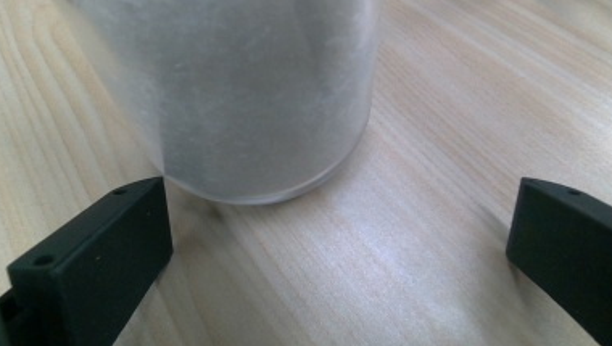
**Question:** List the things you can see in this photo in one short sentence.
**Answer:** A grey rounded container, two black gripper fingers and a light wood-grain surface.

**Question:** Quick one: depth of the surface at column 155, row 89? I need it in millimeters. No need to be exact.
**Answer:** 55 millimetres

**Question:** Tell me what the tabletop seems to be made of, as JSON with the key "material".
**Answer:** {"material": "wood or wood-look laminate"}

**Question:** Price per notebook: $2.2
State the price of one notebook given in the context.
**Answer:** $2.2 per notebook

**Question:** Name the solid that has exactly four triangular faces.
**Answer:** A tetrahedron

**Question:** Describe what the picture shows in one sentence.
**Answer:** A close-up view shows a greyish, round-bottomed container standing on a pale wood-grain surface, with a black gripper finger on either side of the frame.

